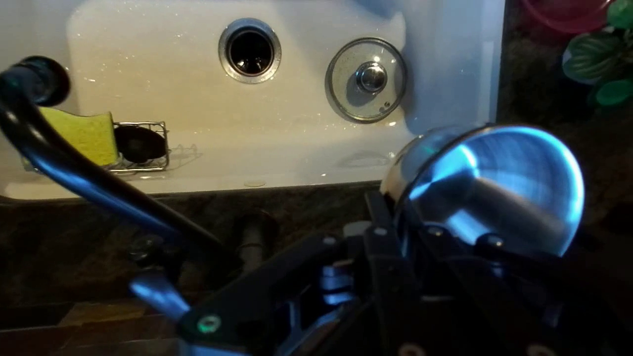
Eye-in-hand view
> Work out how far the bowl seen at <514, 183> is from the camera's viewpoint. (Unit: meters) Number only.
0.196
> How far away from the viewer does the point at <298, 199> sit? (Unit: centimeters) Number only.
50.8
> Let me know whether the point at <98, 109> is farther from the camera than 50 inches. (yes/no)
no
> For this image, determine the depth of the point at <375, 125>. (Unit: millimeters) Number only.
719
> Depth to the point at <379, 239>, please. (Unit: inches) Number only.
4.8
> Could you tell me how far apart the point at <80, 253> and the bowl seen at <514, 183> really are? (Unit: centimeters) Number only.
51.9
